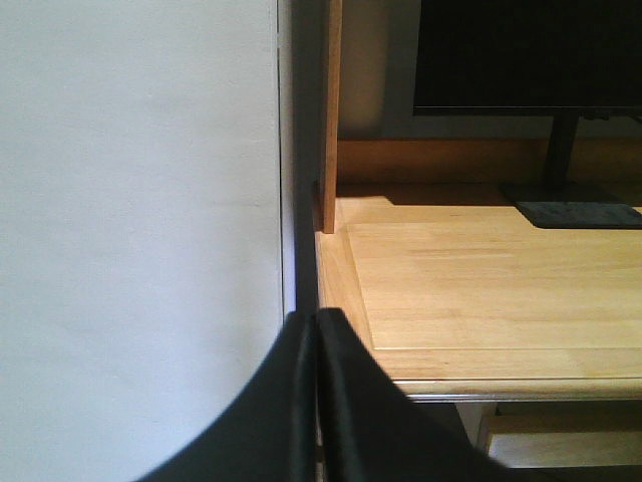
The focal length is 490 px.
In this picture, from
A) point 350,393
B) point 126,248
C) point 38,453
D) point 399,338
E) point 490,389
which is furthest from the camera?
point 38,453

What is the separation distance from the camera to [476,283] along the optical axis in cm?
57.9

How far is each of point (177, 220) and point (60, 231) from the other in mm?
162

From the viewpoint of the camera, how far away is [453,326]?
0.502m

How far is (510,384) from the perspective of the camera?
430mm

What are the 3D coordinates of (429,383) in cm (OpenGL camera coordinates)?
(10.2, -14.0, -42.7)

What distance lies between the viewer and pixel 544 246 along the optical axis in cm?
66.7

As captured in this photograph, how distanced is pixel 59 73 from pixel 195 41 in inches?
6.70

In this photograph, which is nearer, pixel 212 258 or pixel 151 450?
pixel 212 258

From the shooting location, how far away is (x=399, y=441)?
6.8 cm

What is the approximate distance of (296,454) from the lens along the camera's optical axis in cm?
6.4

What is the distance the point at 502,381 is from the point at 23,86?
2.042ft

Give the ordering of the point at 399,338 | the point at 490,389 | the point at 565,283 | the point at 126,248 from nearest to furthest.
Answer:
the point at 490,389, the point at 399,338, the point at 565,283, the point at 126,248

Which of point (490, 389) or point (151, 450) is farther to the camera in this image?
point (151, 450)

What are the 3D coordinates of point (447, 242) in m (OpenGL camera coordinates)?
(0.187, -0.032, -0.678)

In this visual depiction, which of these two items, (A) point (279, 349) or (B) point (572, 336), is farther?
(B) point (572, 336)

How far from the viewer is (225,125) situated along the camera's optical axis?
0.636 meters

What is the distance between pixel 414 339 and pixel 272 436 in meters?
0.433

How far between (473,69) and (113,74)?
47.1 centimetres

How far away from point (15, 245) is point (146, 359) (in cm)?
25.5

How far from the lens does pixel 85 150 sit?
25.51 inches

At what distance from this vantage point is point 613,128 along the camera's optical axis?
92.0 centimetres

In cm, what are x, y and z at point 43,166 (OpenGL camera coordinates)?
(-34.8, 6.9, -65.5)
